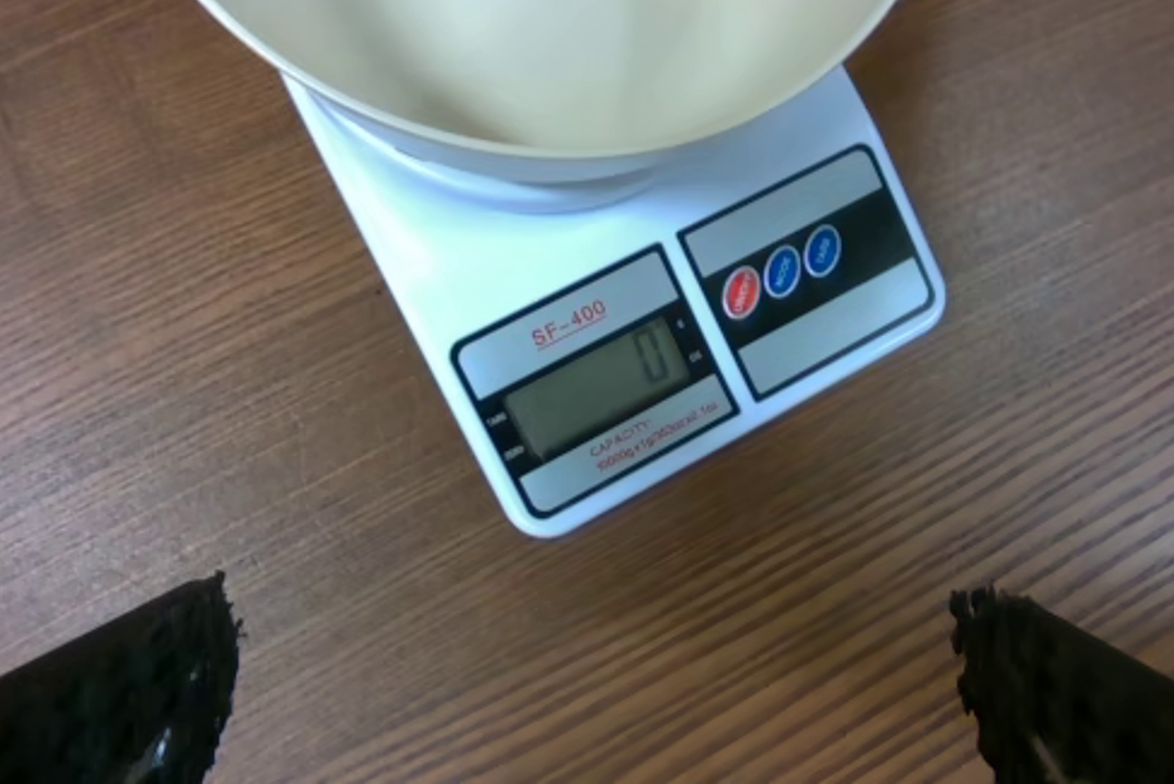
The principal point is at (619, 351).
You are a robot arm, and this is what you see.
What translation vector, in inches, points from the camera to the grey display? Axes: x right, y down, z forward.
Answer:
(-0.2, 0.4, 8.7)
